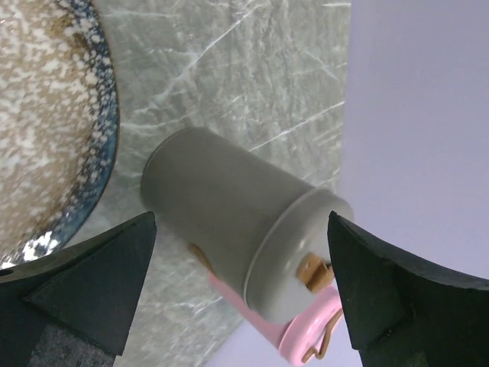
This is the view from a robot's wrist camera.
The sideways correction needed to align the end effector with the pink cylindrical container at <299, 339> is 6 cm right.
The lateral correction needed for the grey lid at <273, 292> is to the right.
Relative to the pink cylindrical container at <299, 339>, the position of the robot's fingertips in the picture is higher.
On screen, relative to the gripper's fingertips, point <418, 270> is lower.
